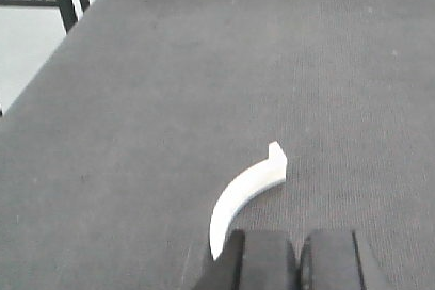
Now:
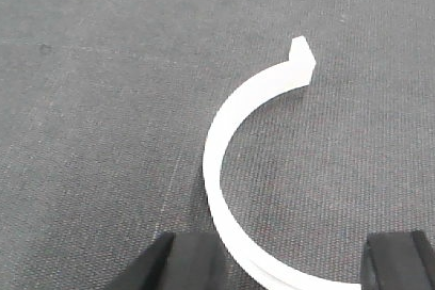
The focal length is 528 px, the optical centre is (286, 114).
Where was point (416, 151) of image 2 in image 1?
[369, 217]
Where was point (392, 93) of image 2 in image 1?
[348, 177]
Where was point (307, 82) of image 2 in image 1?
[283, 176]
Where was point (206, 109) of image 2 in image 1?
[208, 205]
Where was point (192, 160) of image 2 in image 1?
[201, 242]
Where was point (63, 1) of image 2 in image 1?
[95, 143]
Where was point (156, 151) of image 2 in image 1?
[173, 240]
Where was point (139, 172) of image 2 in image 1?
[162, 256]
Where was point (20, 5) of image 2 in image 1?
[64, 150]
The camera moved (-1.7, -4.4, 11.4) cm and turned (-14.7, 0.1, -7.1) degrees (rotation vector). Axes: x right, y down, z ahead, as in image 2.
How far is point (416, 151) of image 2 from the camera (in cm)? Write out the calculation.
In image 1: (369, 217)
Lens distortion: small
Corrected for the turn = (369, 217) rotated by (14.7, -0.1, 7.1) degrees = (362, 90)
Shift in y = 90 - 151 = -61 px
Pixels from centre = 90 - 114 = -24 px
Depth = (focal length * move down - pixels from centre * move ahead) / shift = (528 * (-4.4) - (-24) * 11.4) / (-61) = (-2323.2 - (-273.6)) / (-61) = -2049.6 / (-61) = 33.6 cm
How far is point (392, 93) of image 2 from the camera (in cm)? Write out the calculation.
In image 1: (348, 177)
Lens distortion: small
Corrected for the turn = (348, 177) rotated by (14.7, -0.1, 7.1) degrees = (347, 48)
Shift in x = 347 - 392 = -45 px
Pixels from centre = 347 - 286 = 61 px
Depth = (focal length * move right - pixels from centre * move ahead) / shift = (528 * (-1.7) - 61 * 11.4) / (-45) = (-897.6 - 695.4) / (-45) = -1593 / (-45) = 35.4 cm
